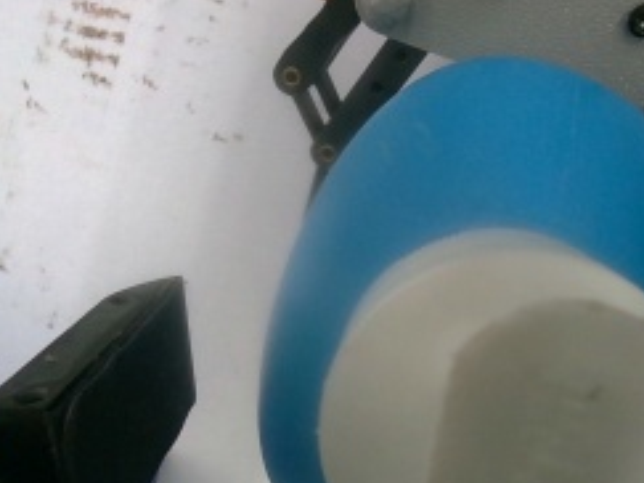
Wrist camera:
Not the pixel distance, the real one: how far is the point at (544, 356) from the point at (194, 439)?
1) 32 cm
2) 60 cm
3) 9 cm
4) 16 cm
1)

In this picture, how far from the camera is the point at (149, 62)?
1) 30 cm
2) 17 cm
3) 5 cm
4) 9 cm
1)

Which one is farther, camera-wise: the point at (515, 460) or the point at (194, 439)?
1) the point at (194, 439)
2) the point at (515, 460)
1)

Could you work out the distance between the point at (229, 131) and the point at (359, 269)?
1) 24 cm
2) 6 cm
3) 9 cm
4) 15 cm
1)

